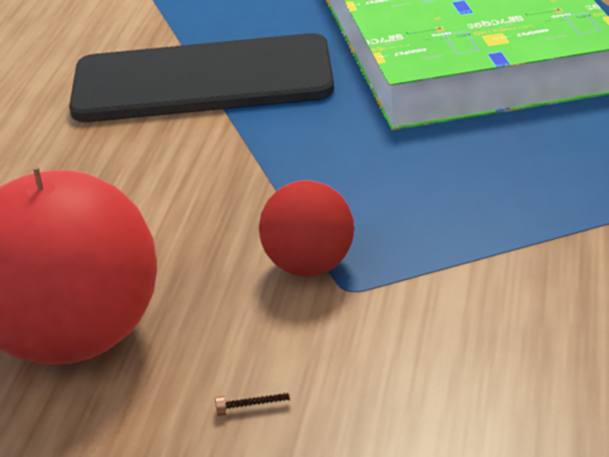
The phone at (201,77) sits 0.777 m from the camera.
From the camera's viewpoint, the closer of the point at (85,278) and the point at (371,211) is the point at (85,278).
Measured from the camera, the point at (415,50) sits behind the bolt at (247,402) by 0.191 m.
Along the camera's viewing axis, the point at (481,139) is 0.714 m out.
Measured point to point, the phone at (201,77) and the point at (546,76) are 0.192 m apart.
Seen from the camera, the ball at (306,228) lies at a depth of 0.598 m.
